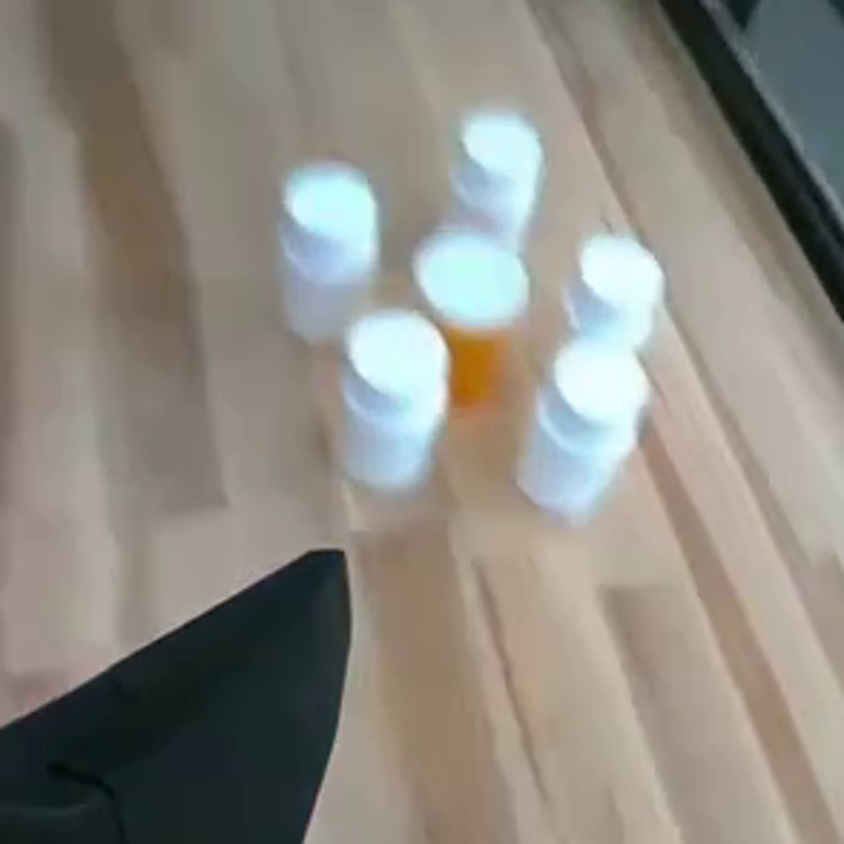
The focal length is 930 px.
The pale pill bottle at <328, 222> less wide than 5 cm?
yep
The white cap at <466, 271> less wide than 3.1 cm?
nope
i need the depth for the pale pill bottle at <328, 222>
35.8 cm
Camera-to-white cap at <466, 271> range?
36.6 cm
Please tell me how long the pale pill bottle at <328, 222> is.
7.5 cm
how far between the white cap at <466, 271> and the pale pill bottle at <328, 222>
5.6 cm
